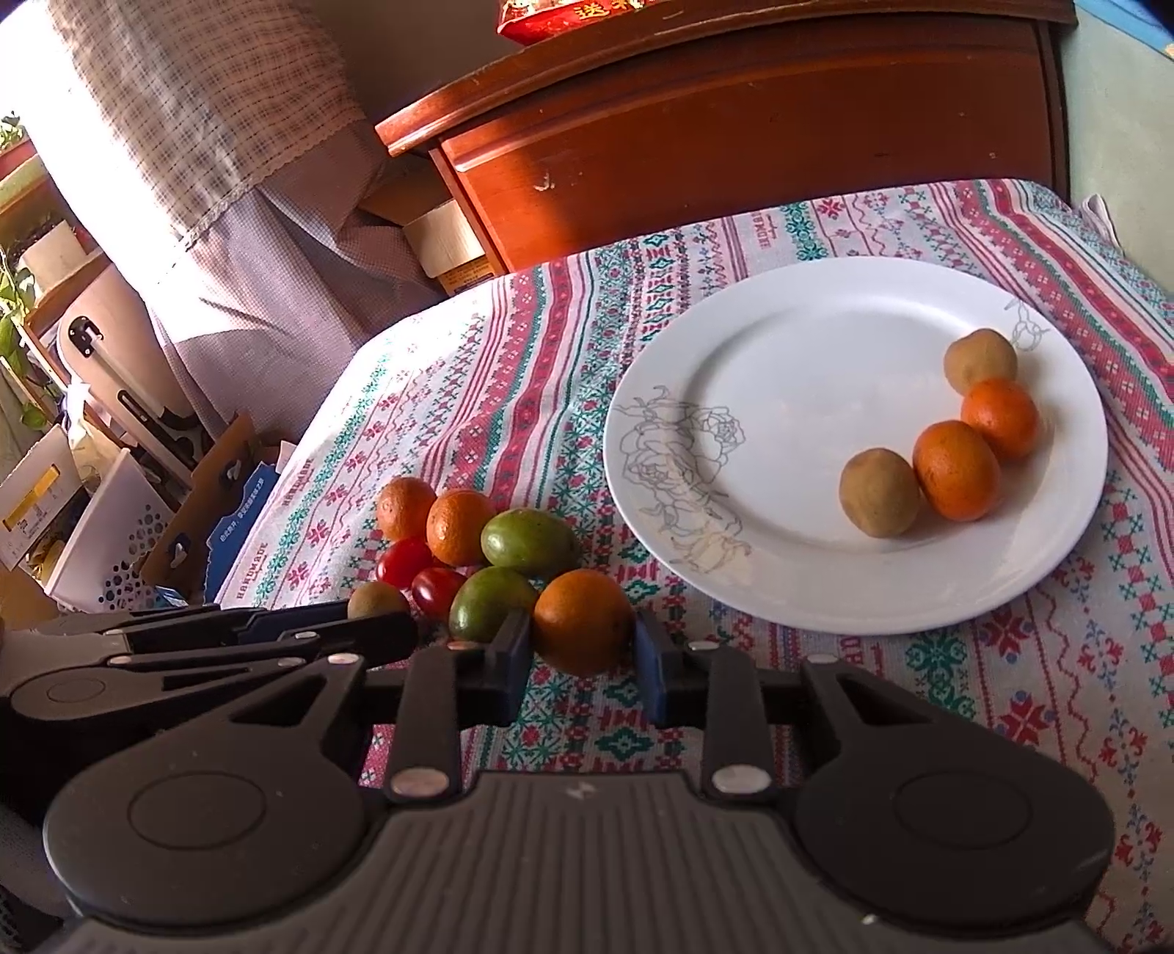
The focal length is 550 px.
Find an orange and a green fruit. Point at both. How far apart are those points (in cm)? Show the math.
Orange: pixel (955, 465), depth ≈ 13.1 cm
Green fruit: pixel (495, 591), depth ≈ 17.9 cm
Gap in the image plane ≈ 14.3 cm
Depth gap = 17.9 - 13.1 = 4.8 cm
Straight-line distance = √(gap in the image plane² + depth gap²) = √(14.3² + 4.8²) = 15.1 cm
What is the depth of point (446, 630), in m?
0.21
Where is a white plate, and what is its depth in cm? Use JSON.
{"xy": [735, 422], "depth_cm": 21.3}
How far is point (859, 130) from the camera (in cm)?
25.6
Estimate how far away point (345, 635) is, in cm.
16.8
